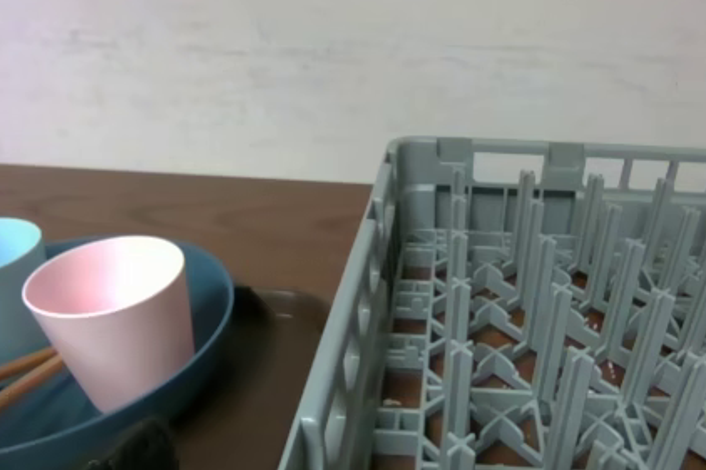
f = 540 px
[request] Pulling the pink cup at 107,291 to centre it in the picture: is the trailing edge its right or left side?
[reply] left
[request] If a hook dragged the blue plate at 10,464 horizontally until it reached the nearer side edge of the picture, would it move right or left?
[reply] left
